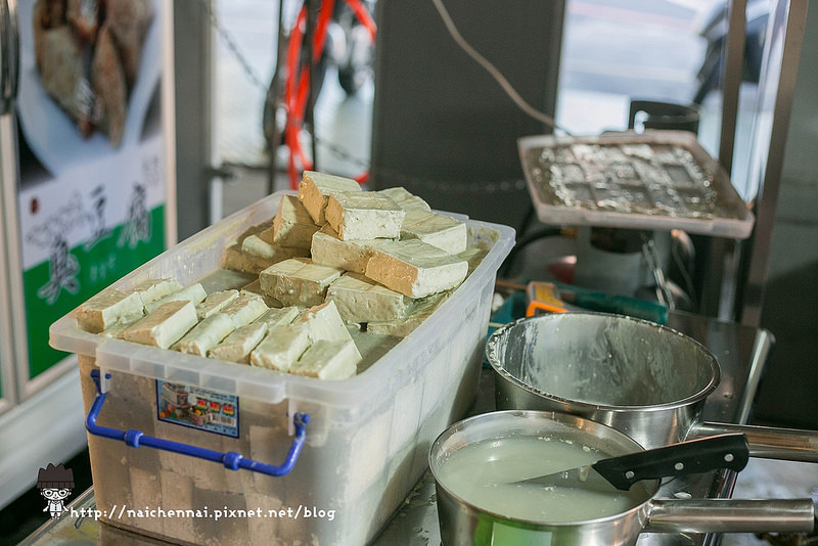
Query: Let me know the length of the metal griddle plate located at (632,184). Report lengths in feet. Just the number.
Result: 1.2
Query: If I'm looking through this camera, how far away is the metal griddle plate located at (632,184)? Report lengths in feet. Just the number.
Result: 6.6
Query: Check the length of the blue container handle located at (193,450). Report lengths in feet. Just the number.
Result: 0.6
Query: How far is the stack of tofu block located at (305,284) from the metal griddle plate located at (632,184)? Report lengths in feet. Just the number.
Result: 2.8
